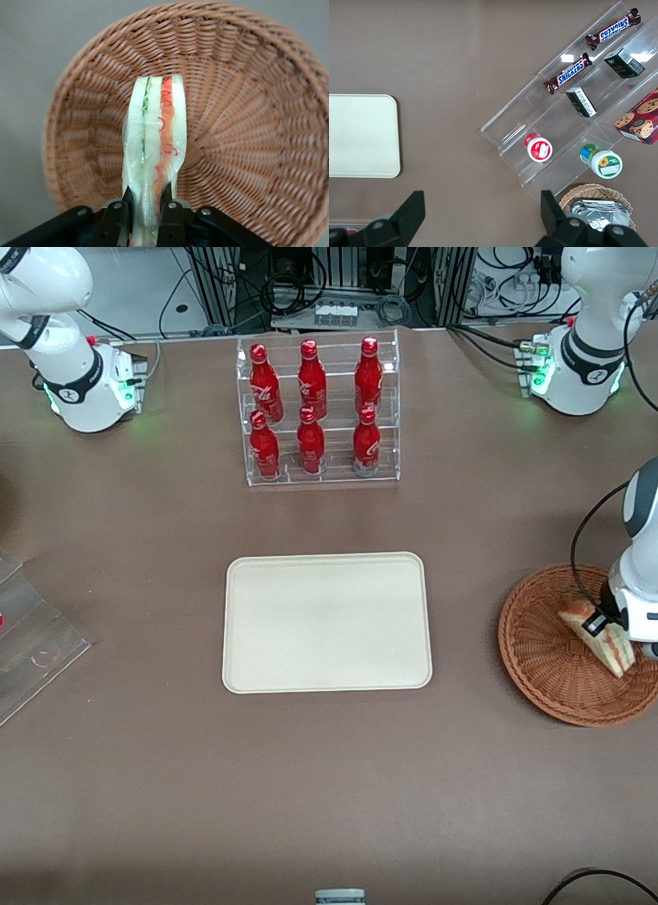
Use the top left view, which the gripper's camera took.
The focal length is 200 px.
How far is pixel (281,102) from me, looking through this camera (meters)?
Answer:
0.210 m
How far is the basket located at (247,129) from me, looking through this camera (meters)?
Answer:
0.224 m
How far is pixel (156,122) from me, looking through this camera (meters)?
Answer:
0.161 m
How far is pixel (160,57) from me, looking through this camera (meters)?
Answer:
0.221 m
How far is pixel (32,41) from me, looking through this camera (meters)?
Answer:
0.243 m
